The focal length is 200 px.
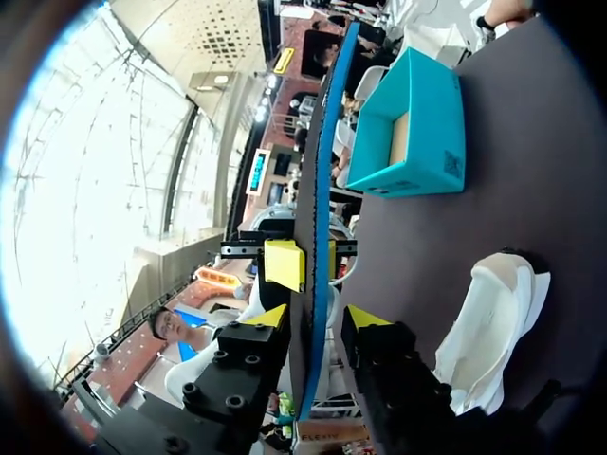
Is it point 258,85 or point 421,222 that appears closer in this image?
point 421,222

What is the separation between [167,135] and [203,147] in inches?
58.20

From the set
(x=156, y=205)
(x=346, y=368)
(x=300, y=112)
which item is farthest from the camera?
(x=156, y=205)

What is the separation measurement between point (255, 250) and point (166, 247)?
6.226 m

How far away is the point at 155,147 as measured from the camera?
12.962ft

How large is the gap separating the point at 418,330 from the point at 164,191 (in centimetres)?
679.7

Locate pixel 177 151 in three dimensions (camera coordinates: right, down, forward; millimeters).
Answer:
(-4471, -2630, 4865)

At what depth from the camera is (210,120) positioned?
529.4 centimetres

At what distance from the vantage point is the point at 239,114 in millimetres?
5559

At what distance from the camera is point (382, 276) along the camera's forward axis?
55.9cm

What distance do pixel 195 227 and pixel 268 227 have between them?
7387mm

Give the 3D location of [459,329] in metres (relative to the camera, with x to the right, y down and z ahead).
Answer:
(0.162, 0.110, 0.165)

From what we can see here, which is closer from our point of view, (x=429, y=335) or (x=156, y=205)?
(x=429, y=335)

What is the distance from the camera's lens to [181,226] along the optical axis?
563.2 cm

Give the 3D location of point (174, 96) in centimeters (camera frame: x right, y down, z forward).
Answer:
(-448.7, -432.2, 394.4)

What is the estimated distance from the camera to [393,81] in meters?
0.384

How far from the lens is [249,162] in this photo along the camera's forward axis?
21.826 feet

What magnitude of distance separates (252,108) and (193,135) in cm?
228.7

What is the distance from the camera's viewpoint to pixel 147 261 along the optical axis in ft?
12.879

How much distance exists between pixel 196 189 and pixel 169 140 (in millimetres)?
2037

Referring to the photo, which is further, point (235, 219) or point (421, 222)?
point (235, 219)

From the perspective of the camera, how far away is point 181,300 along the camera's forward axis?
3570mm

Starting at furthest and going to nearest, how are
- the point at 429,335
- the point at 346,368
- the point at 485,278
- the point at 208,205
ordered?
the point at 208,205 > the point at 346,368 > the point at 429,335 > the point at 485,278
